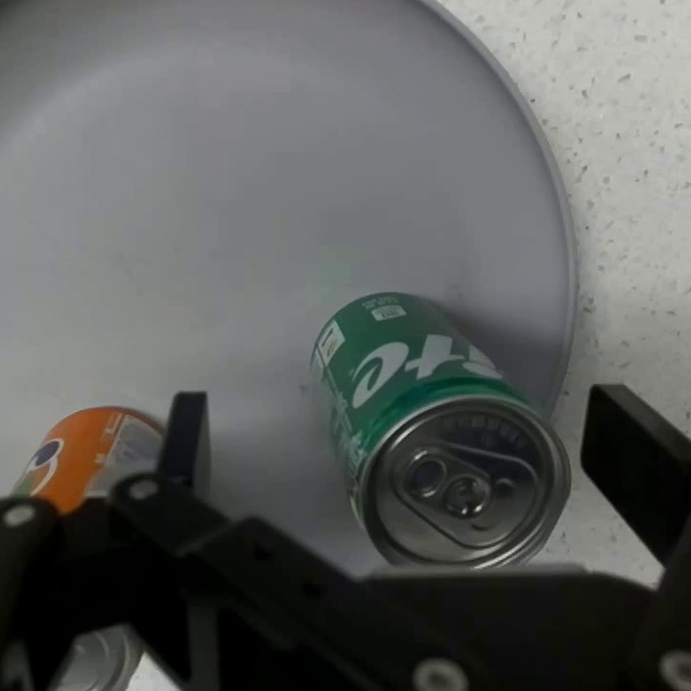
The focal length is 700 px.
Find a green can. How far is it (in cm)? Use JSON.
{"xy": [398, 378], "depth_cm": 19.4}
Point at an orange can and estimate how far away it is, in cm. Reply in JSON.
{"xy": [86, 455], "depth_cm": 23.8}
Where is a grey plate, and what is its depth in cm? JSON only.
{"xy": [211, 173], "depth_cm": 25.2}
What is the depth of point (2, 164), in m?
0.25
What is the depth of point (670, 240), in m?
0.27
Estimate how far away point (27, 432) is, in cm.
27.8
